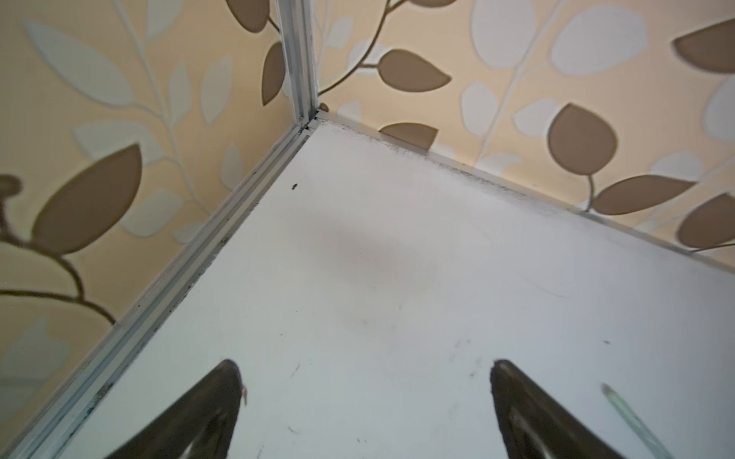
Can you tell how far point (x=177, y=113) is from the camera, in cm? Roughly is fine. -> 26cm.
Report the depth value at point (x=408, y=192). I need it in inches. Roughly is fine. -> 15in.
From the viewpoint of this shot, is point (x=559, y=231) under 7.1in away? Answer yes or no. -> No.
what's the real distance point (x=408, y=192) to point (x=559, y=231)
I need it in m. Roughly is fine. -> 0.23m.
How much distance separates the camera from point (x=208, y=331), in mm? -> 267mm.
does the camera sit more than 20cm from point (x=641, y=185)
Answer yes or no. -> Yes.
